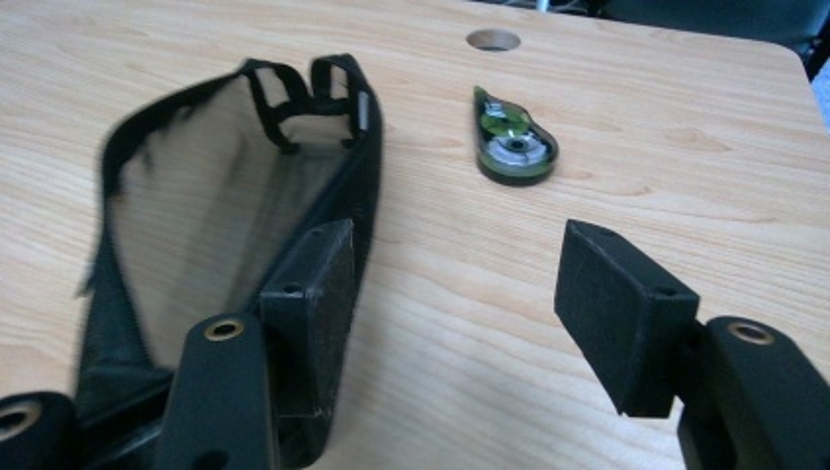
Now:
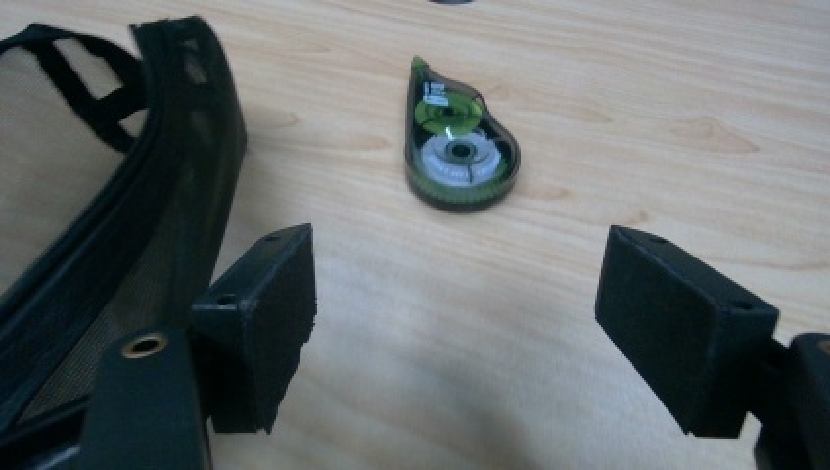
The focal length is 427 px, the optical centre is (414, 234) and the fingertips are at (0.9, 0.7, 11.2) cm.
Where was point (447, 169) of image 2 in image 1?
[509, 154]
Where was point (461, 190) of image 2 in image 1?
[519, 169]
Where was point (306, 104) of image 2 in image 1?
[397, 118]
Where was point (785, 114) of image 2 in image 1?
[750, 127]
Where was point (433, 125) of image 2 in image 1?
[495, 128]
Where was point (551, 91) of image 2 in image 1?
[575, 110]
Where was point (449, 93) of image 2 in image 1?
[504, 109]
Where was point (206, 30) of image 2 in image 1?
[353, 62]
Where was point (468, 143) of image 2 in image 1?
[522, 140]
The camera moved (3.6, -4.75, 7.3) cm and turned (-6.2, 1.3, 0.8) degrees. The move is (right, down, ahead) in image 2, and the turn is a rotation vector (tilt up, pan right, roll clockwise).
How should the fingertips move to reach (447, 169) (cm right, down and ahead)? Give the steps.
Same point in image 1: (509, 154)
Lens distortion: small
Corrected for the turn = (509, 154) rotated by (6.2, -1.3, -0.8) degrees = (500, 104)
Parallax in y = 104 - 169 = -65 px
Pixels from centre = 104 - 234 = -130 px
Depth = (focal length * move down - pixels from centre * move ahead) / parallax = (427 * (-4.75) - (-130) * 7.3) / (-65) = (-2028.25 - (-949)) / (-65) = -1079.25 / (-65) = 16.6 cm
Right of the camera = (x - centre x) * depth / focal length = (447 - 414) * 16.6 / 427 = 1.3 cm
Down from the camera = (y - centre y) * depth / focal length = (169 - 234) * 16.6 / 427 = -2.5 cm
From the fingertips = (right, down, depth) - fingertips = (1.3, -2.5, 16.6) - (0.9, 0.7, 11.2) = (0.4, -3.2, 5.4) cm
Between the fingers? no
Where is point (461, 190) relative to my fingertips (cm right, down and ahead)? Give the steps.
Same point in image 1: (519, 169)
Lens distortion: small
Corrected for the turn = (519, 169) rotated by (6.2, -1.3, -0.8) degrees = (510, 120)
Parallax in y = 120 - 190 = -70 px
Pixels from centre = 120 - 234 = -114 px
Depth = (focal length * move down - pixels from centre * move ahead) / parallax = (427 * (-4.75) - (-114) * 7.3) / (-70) = (-2028.25 - (-832.2)) / (-70) = -1196.05 / (-70) = 17.1 cm
Right of the camera = (x - centre x) * depth / focal length = (461 - 414) * 17.1 / 427 = 1.9 cm
Down from the camera = (y - centre y) * depth / focal length = (190 - 234) * 17.1 / 427 = -1.8 cm
From the fingertips = (right, down, depth) - fingertips = (1.9, -1.8, 17.1) - (0.9, 0.7, 11.2) = (1.0, -2.5, 5.9) cm
Between the fingers? no
